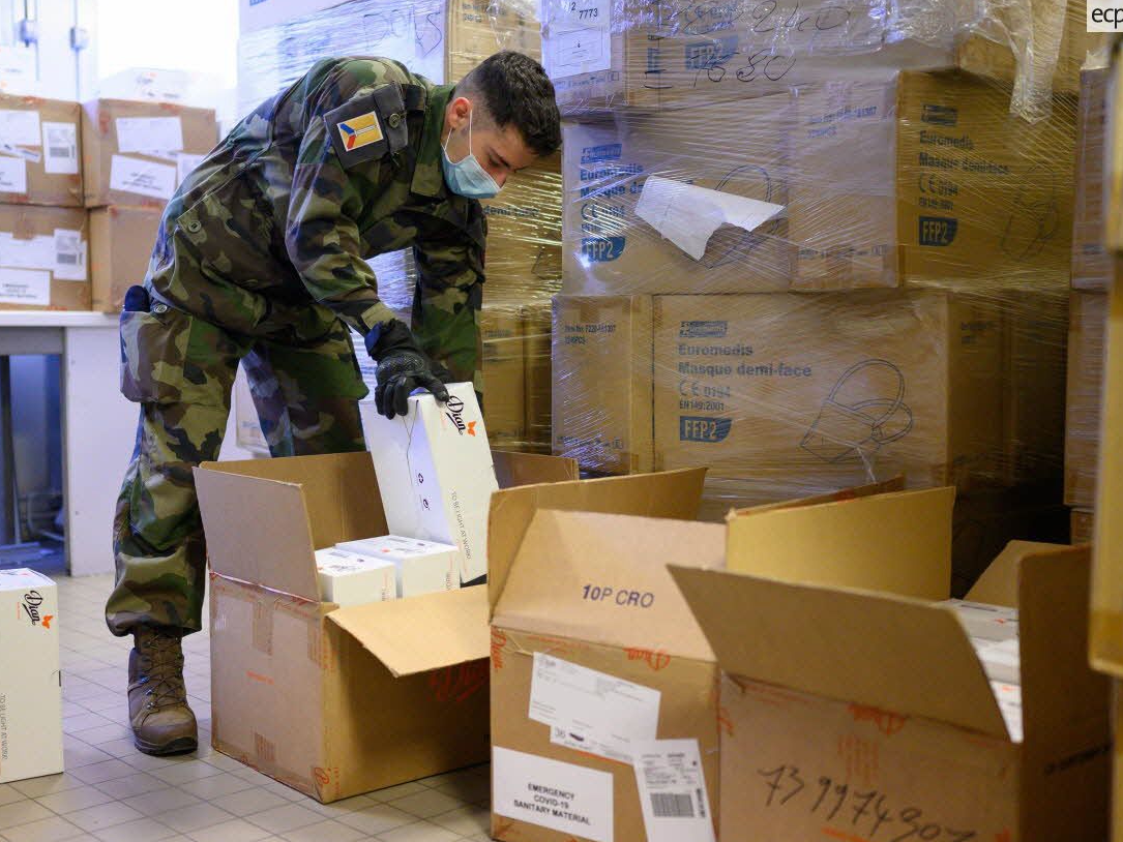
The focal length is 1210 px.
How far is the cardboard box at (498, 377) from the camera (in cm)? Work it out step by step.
Edges: (501, 307), (500, 448)
Actual size ≈ 29.9 cm
Apparent size = √((501 − 500)² + (448 − 307)²) = 141 px
Depth = focal length × actual size ÷ apparent size = 1210 × 29.9 ÷ 141 = 256.6 cm
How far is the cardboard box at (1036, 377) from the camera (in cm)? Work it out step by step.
Edges: (1036, 292), (1029, 485)
Actual size ≈ 34.1 cm
Apparent size = √((1036 − 1029)² + (485 − 292)²) = 193 px
Depth = focal length × actual size ÷ apparent size = 1210 × 34.1 ÷ 193 = 213.8 cm
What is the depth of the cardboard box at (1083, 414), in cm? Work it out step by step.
Edges: (1089, 291), (1078, 509)
Actual size ≈ 32.2 cm
Apparent size = √((1089 − 1078)² + (509 − 291)²) = 218 px
Depth = focal length × actual size ÷ apparent size = 1210 × 32.2 ÷ 218 = 178.7 cm
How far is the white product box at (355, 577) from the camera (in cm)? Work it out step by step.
Edges: (318, 577), (395, 577)
Actual size ≈ 12.2 cm
Apparent size = 395 − 318 = 77 px
Depth = focal length × actual size ÷ apparent size = 1210 × 12.2 ÷ 77 = 191.7 cm
